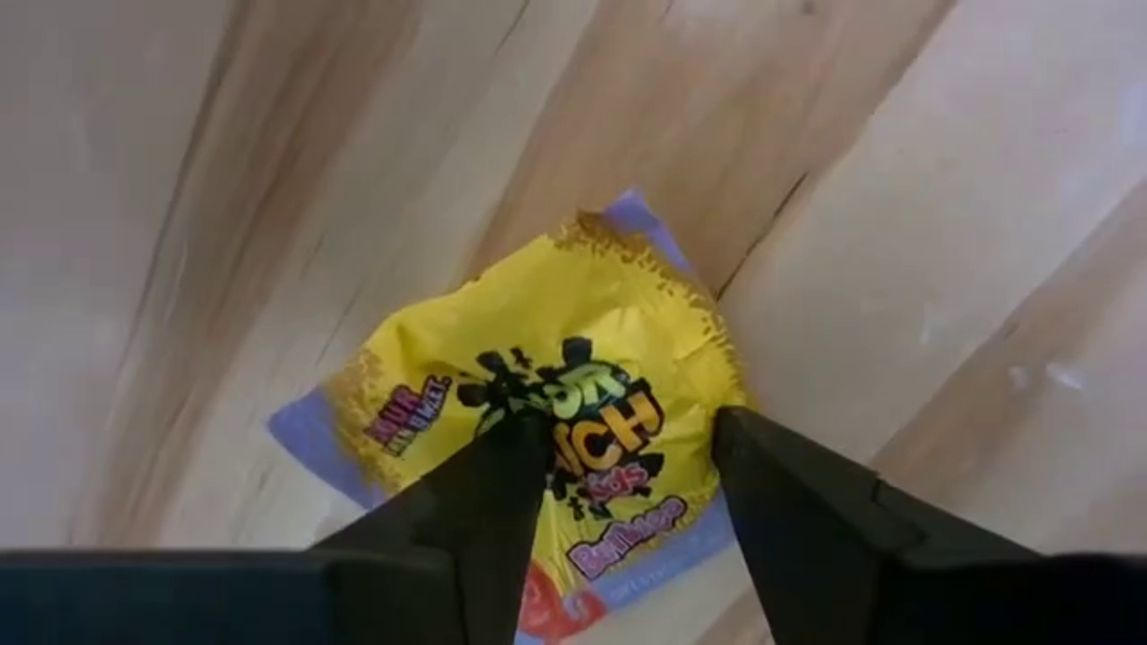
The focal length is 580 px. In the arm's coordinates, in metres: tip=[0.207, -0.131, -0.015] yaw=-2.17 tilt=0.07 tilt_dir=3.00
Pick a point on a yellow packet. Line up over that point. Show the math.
Yellow packet: at (579, 334)
Where the gripper would land: (632, 429)
Error right in the image ≈ -0.010 m
Error up in the image ≈ 0.025 m
Image right, in the arm's axes = (cos(yaw), sin(yaw)) = (cos(-2.17), sin(-2.17)) = (-0.564, -0.826)
Image up, in the arm's axes = (-sin(yaw), cos(yaw)) = (0.826, -0.564)
Move = error right * image right + error up * image up = -0.010 * (-0.564, -0.826) + 0.025 * (0.826, -0.564) = (0.026, -0.006) m
Goal = tip + move = (0.207, -0.131) + (0.026, -0.006) = (0.233, -0.137) m
Distance to move = sqrt(0.026^2 + (-0.006)^2) = 0.027 m
Lined up before the move (within 0.02 m)? 0.027 >= 0.02, so no
